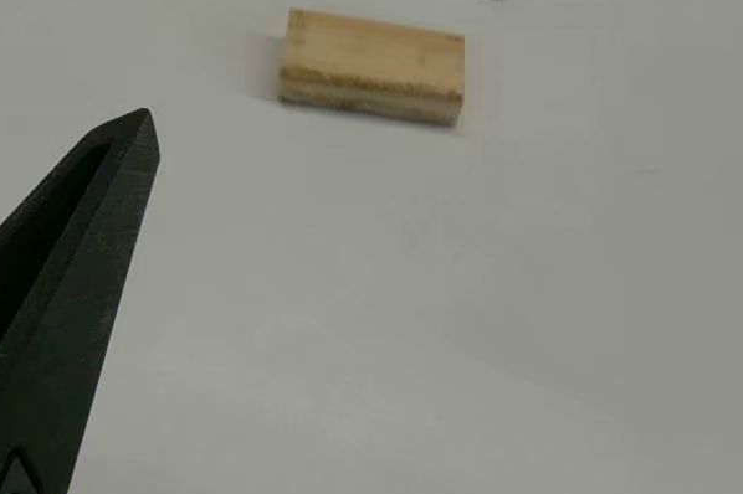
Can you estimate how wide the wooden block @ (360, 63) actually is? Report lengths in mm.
around 29mm
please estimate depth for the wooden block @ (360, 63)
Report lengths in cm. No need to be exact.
around 25cm
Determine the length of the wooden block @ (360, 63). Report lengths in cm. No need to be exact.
around 6cm
